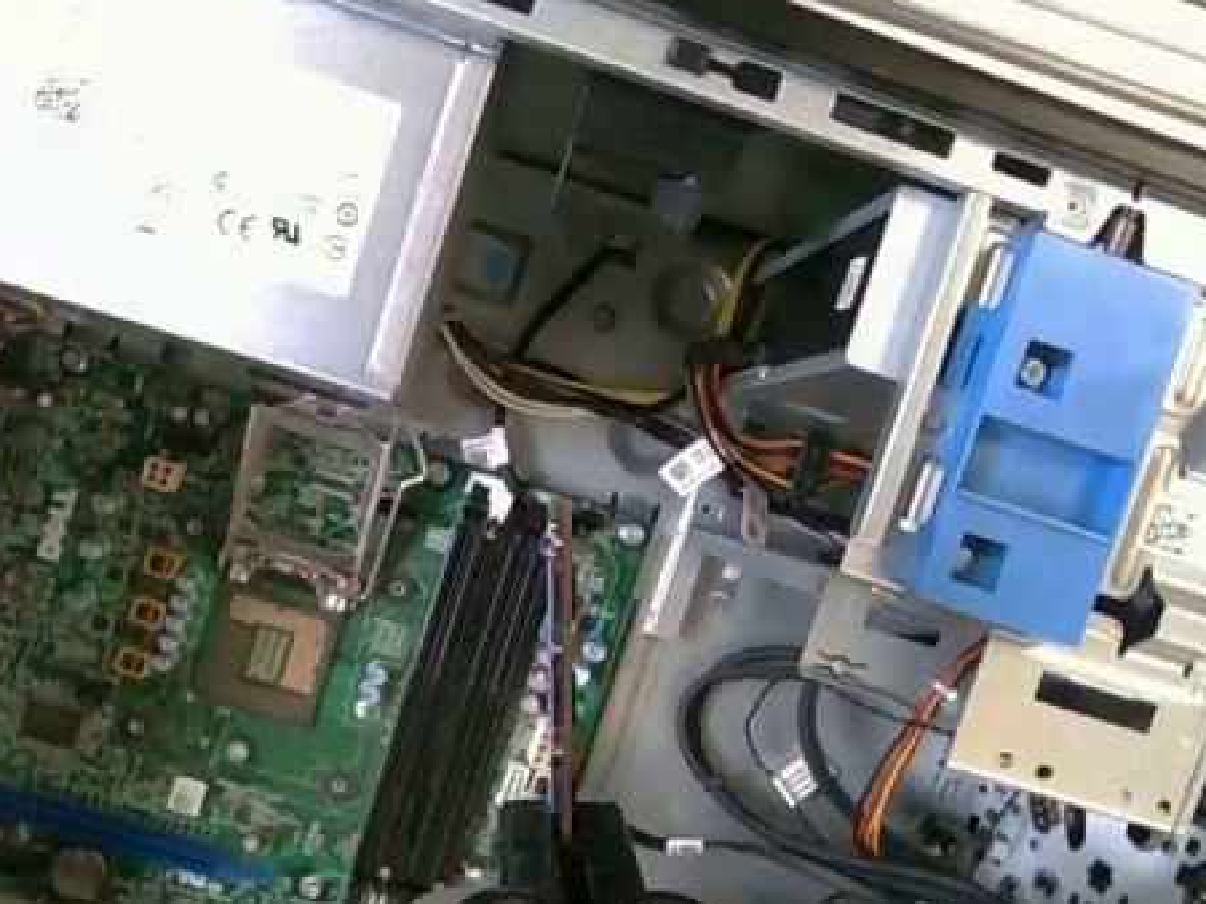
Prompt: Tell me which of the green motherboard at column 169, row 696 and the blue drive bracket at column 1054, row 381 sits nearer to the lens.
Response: the blue drive bracket

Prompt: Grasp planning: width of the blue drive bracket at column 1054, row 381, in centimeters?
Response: ~4.4 centimetres

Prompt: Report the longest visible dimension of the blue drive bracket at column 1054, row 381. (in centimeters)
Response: ~8.1 centimetres

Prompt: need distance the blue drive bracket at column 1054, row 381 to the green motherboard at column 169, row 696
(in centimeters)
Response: ~29.4 centimetres

